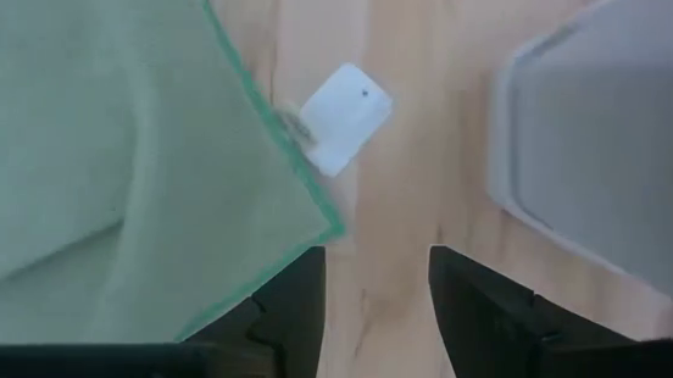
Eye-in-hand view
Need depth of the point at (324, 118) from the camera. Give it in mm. Roughly 195 mm from the viewpoint.
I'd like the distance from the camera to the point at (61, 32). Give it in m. About 0.179 m from the camera.
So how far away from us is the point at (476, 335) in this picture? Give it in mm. The depth is 78 mm.
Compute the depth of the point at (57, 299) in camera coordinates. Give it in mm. About 183 mm.
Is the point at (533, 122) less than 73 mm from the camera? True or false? false
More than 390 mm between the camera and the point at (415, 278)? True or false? false
